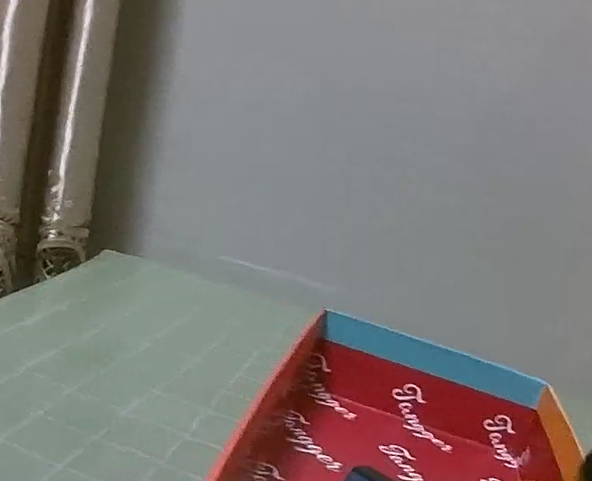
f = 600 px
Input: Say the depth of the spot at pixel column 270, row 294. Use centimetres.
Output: ~65cm.
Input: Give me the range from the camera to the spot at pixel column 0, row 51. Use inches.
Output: ~21in.
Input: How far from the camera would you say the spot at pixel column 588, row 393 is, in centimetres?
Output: ~58cm.
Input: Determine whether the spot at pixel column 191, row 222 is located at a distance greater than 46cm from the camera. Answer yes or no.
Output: Yes.
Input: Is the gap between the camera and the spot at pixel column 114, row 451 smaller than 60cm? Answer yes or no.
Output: Yes.
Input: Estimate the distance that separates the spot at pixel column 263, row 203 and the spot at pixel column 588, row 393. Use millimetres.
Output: ~409mm.
